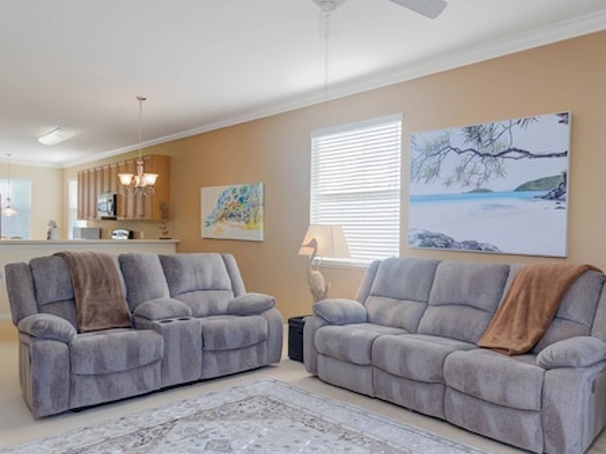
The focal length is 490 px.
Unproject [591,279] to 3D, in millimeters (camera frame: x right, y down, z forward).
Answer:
(1871, 338, 3057)

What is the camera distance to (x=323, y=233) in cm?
442

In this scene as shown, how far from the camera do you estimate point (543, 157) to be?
3.55 m

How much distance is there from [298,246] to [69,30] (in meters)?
3.11

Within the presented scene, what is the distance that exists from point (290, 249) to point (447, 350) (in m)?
3.05

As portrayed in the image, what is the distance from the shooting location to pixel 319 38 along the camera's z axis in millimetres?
3861

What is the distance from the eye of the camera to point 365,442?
112 inches

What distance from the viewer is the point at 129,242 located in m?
7.24

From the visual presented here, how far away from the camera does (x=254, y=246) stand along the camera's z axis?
652 cm

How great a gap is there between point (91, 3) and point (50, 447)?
2.75 meters

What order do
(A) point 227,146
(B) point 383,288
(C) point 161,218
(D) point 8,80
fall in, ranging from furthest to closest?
(C) point 161,218 → (A) point 227,146 → (D) point 8,80 → (B) point 383,288

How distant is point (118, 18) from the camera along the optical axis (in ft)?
11.8

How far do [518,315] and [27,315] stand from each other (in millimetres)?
3420

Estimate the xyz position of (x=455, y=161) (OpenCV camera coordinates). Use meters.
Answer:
(1.31, -0.56, 4.14)

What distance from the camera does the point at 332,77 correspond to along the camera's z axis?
4892mm

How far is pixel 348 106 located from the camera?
5.22 m

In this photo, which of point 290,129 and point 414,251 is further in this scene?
point 290,129

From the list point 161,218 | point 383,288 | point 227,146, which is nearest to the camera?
point 383,288

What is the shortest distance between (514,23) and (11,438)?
4.23 meters

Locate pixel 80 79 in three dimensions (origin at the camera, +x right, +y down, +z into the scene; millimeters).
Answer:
(-2221, -1493, 5154)

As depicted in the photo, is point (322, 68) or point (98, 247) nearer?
point (322, 68)

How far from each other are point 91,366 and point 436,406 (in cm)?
230
